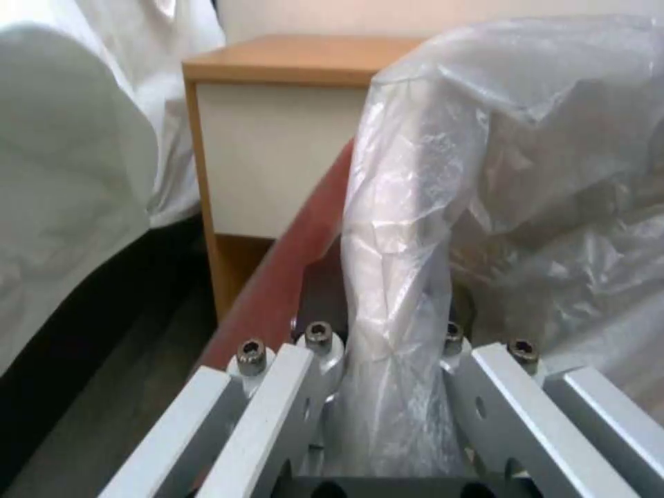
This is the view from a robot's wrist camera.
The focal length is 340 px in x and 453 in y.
[request] Find the distance between the spot at column 270, row 205 and the spot at column 82, row 221. Use centimetres.
[reply] approximately 19.9cm
[request] Tell me the distance from the viewpoint to the spot at column 254, row 96. Use centimetres.
[reply] approximately 37.5cm
[request] Tell me how far into the scene the spot at column 20, row 325 sits, measured from the camera. Use centimetres.
[reply] approximately 25.0cm
